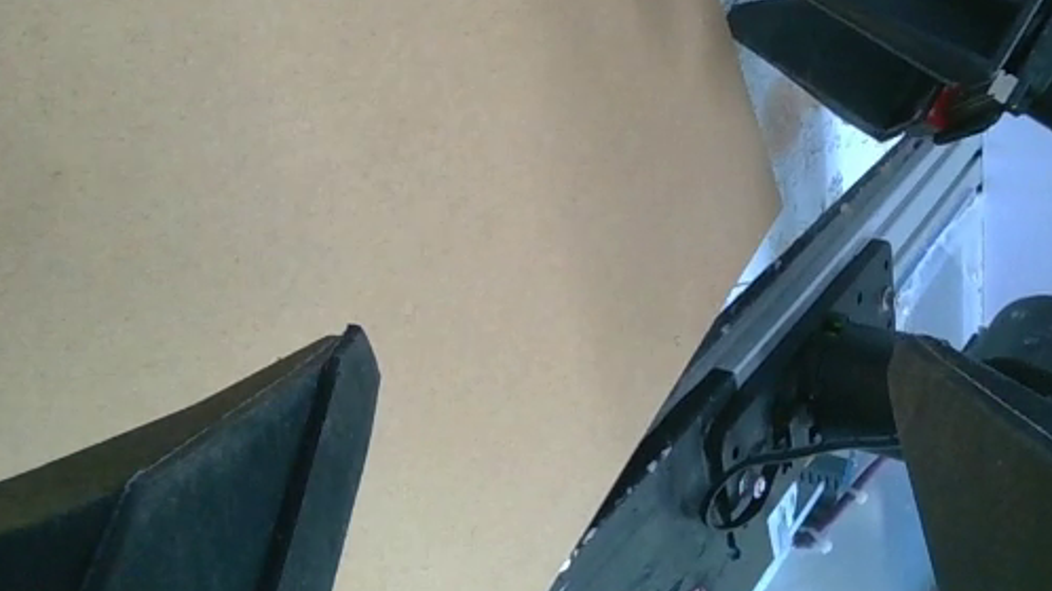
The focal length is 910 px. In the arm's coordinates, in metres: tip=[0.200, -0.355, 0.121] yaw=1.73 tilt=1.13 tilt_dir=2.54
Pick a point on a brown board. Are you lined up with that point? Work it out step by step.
Brown board: at (239, 51)
Spot straight below the gripper: (246, 269)
Offset right in the picture ≈ 0.001 m
Offset up in the picture ≈ 0.049 m
Picture right, in the arm's axes = (cos(yaw), sin(yaw)) = (cos(1.73), sin(1.73)) = (-0.159, 0.987)
Picture up, in the arm's axes = (-sin(yaw), cos(yaw)) = (-0.987, -0.159)
Move = offset right × picture right + offset up × picture up = 0.001 × (-0.159, 0.987) + 0.049 × (-0.987, -0.159) = (-0.049, -0.007) m
Goal = tip + move = (0.200, -0.355) + (-0.049, -0.007) = (0.151, -0.362) m
Distance to move = √((-0.049)² + (-0.007)²) = 0.049 m
Lined up (within 0.02 m)? 0.049 ≥ 0.02, so no
